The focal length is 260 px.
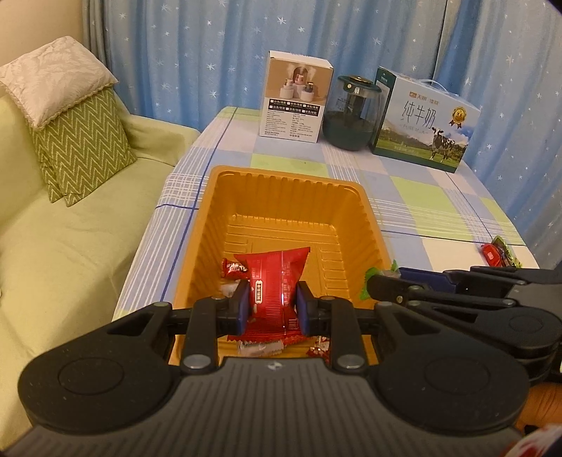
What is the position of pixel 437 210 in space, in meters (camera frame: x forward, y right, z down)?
(0.458, 0.332, -0.025)

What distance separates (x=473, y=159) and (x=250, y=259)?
0.945 m

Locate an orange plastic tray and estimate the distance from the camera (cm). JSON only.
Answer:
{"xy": [355, 211], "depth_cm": 34.6}

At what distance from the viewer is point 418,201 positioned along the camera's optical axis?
470 millimetres

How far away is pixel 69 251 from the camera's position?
63.5cm

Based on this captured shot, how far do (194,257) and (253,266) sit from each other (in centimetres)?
10.5

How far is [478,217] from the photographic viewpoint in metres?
0.465

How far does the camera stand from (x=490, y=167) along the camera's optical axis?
2.298 ft

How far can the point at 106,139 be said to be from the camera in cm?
83.5

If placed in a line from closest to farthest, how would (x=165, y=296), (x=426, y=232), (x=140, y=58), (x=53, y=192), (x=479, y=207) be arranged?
(x=165, y=296) < (x=426, y=232) < (x=479, y=207) < (x=53, y=192) < (x=140, y=58)

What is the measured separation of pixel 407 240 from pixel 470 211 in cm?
25.4

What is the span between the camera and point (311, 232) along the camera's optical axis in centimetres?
36.9

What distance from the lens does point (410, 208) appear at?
446 mm

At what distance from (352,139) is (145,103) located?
3.382 ft

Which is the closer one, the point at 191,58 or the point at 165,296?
the point at 165,296

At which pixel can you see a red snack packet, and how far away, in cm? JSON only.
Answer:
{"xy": [272, 278], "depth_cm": 14.4}

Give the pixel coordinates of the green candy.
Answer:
(370, 275)

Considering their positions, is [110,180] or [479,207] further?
[110,180]

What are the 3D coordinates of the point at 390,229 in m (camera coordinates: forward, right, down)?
(0.398, 0.189, 0.011)

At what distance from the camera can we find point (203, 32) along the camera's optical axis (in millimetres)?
746
